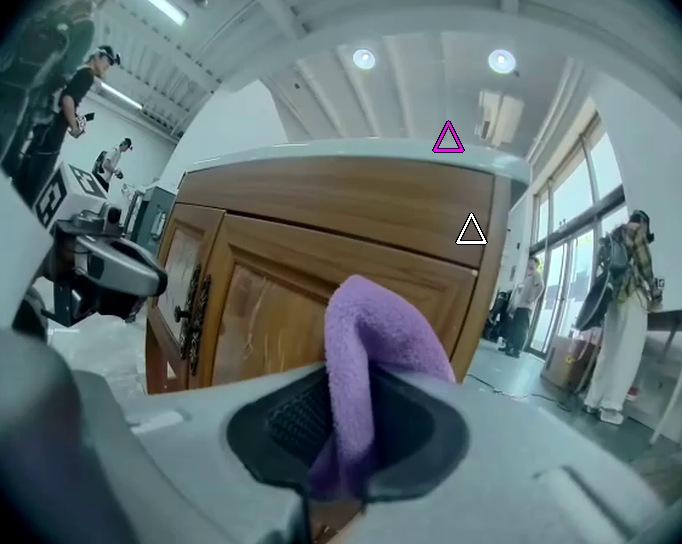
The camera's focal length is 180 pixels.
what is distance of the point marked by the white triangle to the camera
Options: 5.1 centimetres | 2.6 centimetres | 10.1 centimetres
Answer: 10.1 centimetres
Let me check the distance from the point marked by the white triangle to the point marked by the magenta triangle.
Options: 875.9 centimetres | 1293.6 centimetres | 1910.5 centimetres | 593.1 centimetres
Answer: 593.1 centimetres
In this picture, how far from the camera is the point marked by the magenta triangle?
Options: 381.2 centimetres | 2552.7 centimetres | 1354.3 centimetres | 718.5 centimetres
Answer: 381.2 centimetres
